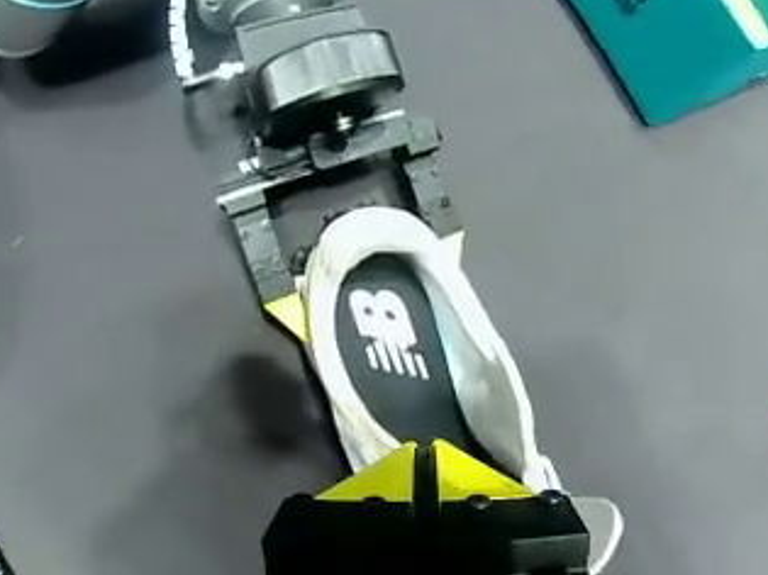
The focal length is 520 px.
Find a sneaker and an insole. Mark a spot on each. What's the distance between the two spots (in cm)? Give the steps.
Sneaker: pixel (410, 296), depth ≈ 29.4 cm
Insole: pixel (391, 342), depth ≈ 28.8 cm
Gap in the image plane ≈ 2.8 cm
Depth gap = 29.4 − 28.8 = 0.6 cm
Distance = √(gap in the image plane² + depth gap²) = √(2.8² + 0.6²) = 2.9 cm
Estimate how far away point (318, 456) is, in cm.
30.2
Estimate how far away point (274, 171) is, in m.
0.271
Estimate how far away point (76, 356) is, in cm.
27.9
